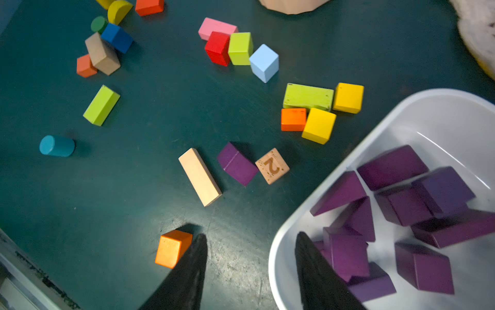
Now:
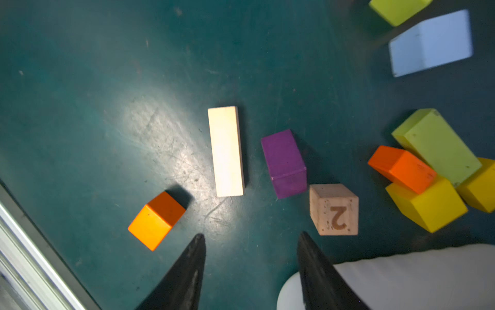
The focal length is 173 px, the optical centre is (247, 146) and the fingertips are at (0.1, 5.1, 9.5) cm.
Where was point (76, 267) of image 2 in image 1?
out of view
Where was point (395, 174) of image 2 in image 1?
[286, 123]
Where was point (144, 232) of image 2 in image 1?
[165, 257]
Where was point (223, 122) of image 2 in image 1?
[189, 160]
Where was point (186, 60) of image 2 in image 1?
[160, 143]
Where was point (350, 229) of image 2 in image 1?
[283, 169]
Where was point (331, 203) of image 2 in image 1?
[262, 160]
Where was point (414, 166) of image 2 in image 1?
[291, 112]
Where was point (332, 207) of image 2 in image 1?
[264, 162]
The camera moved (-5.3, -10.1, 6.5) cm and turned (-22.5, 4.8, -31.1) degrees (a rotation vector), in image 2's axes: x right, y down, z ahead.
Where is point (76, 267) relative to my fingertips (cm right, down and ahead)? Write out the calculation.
In image 1: out of view, so can't triangulate
Depth: about 19.4 cm
Right of the camera: about -19.2 cm
Down from the camera: about 12.7 cm
Offset = (right, down, depth) - fingertips = (-19.2, 12.7, 19.4) - (0.1, 5.1, 9.5) = (-19.3, 7.6, 9.9) cm
If I closed now, would that point be between the fingertips? no
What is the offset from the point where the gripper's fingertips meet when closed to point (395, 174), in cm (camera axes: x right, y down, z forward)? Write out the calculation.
In image 1: (286, 123)
Lens distortion: small
Corrected for the turn = (286, 123) rotated by (22.5, -4.8, 31.1) degrees = (301, 74)
Disparity in y = 74 - 174 = -100 px
Pixels from centre = 74 - 146 = -72 px
Depth = (focal length * move down - pixels from centre * move ahead) / disparity = (173 * (-10.1) - (-72) * 6.5) / (-100) = (-1747.3 - (-468)) / (-100) = -1279.3 / (-100) = 12.8 cm
Right of the camera = (x - centre x) * depth / focal length = (395 - 247) * 12.8 / 173 = 11.0 cm
Down from the camera = (y - centre y) * depth / focal length = (174 - 146) * 12.8 / 173 = 2.1 cm
Offset = (right, down, depth) - fingertips = (11.0, 2.1, 12.8) - (0.1, 5.1, 9.5) = (10.9, -3.0, 3.3) cm
If I closed now, would that point be between the fingertips? no
